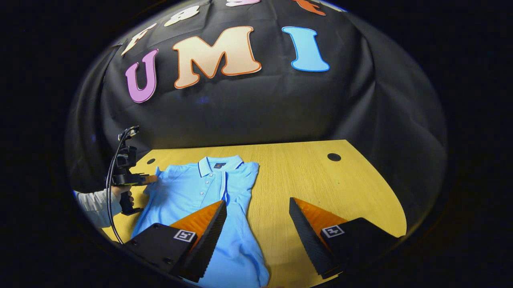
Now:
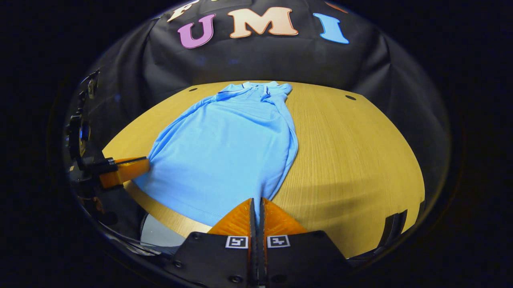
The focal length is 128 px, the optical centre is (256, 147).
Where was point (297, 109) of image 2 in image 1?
[265, 222]
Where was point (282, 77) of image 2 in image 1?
[247, 139]
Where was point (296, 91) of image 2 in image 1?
[265, 171]
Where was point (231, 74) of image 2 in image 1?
[186, 139]
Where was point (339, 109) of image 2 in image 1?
[322, 198]
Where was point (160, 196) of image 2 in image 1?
out of view
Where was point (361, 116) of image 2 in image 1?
[351, 197]
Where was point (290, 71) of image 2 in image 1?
[256, 130]
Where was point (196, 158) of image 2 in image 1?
out of view
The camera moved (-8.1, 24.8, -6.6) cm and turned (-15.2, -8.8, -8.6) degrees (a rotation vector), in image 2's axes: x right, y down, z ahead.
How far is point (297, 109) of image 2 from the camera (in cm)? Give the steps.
Match in image 1: (265, 222)
Lens distortion: too large to triangulate
Depth: about 34.1 cm
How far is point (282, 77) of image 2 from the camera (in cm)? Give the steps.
Match in image 1: (247, 139)
Lens distortion: too large to triangulate
Depth: about 59.7 cm
